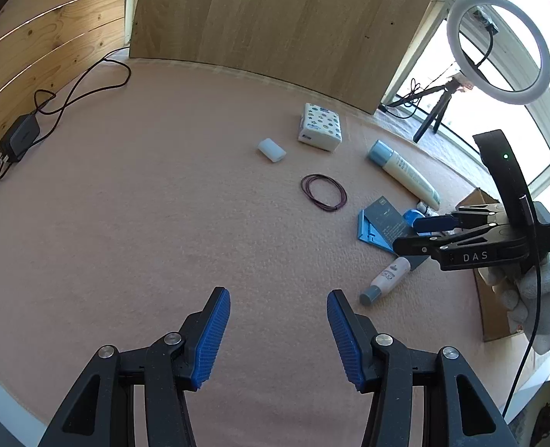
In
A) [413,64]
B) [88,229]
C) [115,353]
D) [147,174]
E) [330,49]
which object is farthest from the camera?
[413,64]

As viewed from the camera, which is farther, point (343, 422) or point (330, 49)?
point (330, 49)

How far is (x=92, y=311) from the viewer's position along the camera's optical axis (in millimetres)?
138

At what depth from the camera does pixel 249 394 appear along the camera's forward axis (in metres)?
0.14

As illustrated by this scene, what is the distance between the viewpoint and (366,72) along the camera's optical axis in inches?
14.58

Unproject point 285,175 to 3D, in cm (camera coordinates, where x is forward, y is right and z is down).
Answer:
(26.4, 1.1, -5.4)

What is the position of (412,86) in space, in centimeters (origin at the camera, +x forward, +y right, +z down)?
(42.9, 32.7, -33.3)

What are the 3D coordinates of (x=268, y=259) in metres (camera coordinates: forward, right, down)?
(0.206, -0.006, 0.032)

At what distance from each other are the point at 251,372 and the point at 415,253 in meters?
0.18

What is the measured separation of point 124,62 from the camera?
338mm

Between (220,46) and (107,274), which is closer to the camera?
(107,274)

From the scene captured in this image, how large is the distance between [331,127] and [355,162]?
0.06 meters

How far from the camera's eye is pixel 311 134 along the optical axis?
29.0 cm

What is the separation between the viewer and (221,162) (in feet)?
0.82

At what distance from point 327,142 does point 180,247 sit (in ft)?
0.73

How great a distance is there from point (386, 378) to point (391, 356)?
0.41 inches

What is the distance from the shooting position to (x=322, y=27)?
317 mm

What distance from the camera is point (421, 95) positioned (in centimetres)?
42.6

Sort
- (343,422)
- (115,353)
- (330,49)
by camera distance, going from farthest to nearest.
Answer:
(330,49) → (343,422) → (115,353)

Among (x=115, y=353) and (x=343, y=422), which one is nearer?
(x=115, y=353)

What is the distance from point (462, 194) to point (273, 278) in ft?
1.53

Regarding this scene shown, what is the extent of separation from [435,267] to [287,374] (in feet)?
0.77

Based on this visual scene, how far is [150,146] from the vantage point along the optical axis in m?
0.24
